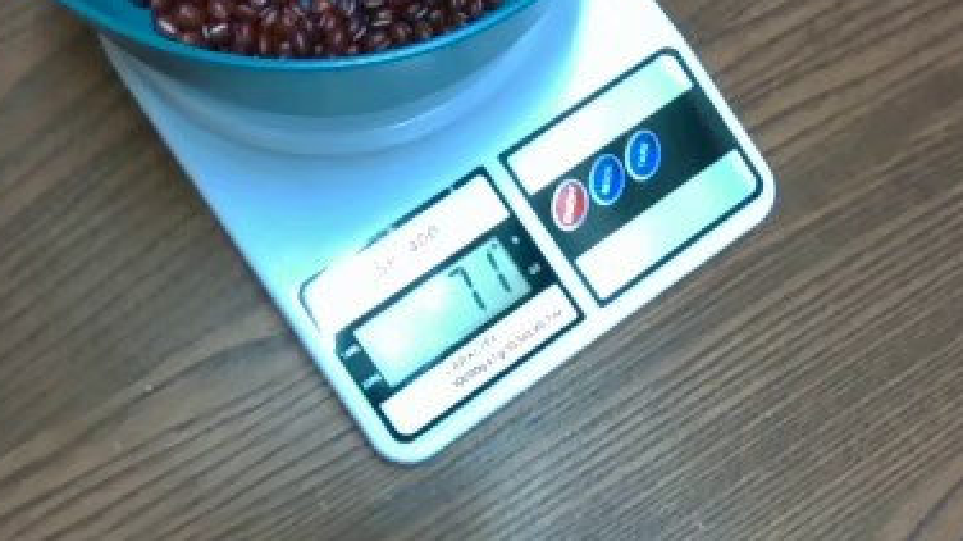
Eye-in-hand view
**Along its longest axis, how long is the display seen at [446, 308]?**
It's 5.1 cm long.

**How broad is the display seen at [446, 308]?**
Maybe 2.0 cm.

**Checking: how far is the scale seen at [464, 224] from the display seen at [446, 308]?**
Around 2.6 cm, point to point.

